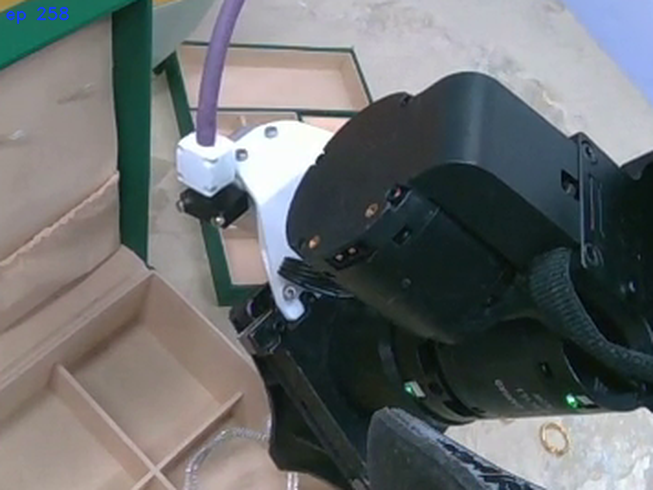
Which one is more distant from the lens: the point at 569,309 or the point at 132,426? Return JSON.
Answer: {"result": "point at 132,426"}
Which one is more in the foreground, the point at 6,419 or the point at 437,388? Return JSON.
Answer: {"result": "point at 437,388"}
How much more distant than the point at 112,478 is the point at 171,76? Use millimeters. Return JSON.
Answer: {"result_mm": 170}
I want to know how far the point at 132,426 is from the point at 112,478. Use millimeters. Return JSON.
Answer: {"result_mm": 33}
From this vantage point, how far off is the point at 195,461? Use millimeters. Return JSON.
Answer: {"result_mm": 439}
